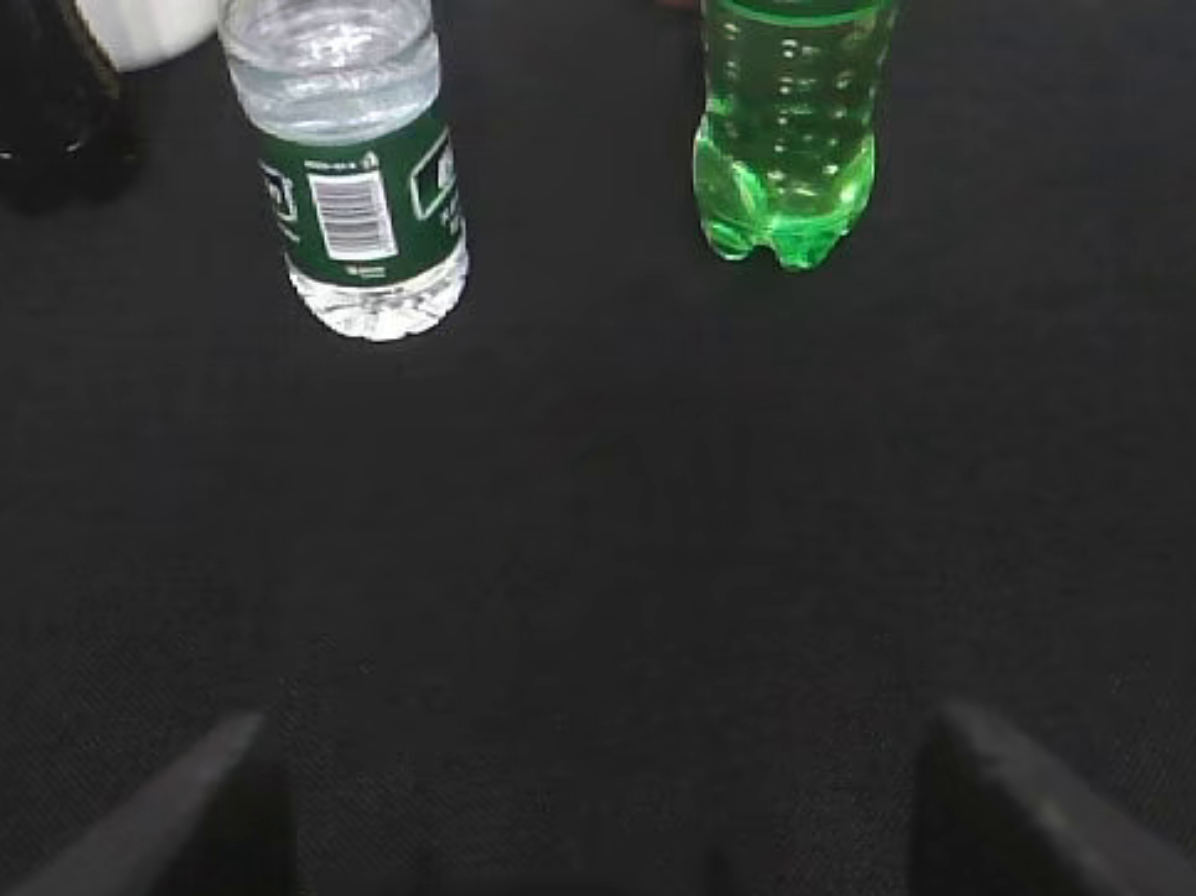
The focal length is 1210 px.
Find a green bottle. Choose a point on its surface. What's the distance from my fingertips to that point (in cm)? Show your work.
Where the fingertips would meet: at (607, 803), depth ≈ 12.1 cm
Green bottle: at (793, 127), depth ≈ 36.7 cm
Forward = object depth - fingertip depth = 36.7 - 12.1 = 24.6 cm
Right of the fingertips ≈ 5.4 cm
Down from the fingertips ≈ -15.2 cm
Distance = √(forward² + right² + down²) = √(24.6² + 5.4² + (-15.2)²) = 29.4 cm
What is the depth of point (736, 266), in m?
0.400
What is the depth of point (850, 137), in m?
0.374
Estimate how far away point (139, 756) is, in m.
0.295
